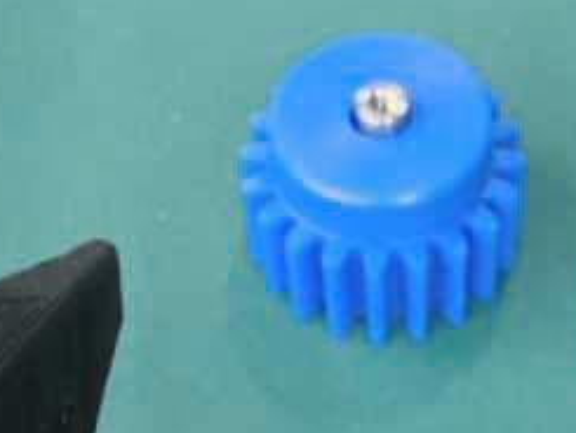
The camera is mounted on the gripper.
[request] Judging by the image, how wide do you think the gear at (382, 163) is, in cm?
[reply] Roughly 6.1 cm.
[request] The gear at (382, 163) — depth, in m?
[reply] Roughly 0.324 m.
